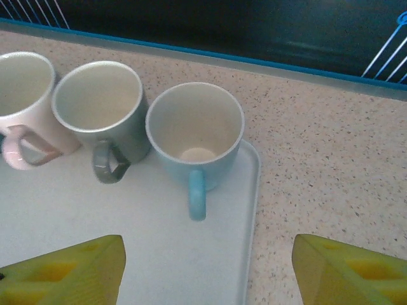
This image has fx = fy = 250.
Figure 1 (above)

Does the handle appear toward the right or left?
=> Left
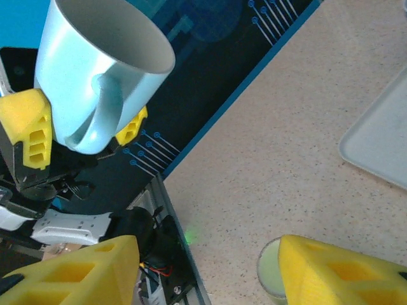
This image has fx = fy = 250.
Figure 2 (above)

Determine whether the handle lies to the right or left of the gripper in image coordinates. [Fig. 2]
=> Left
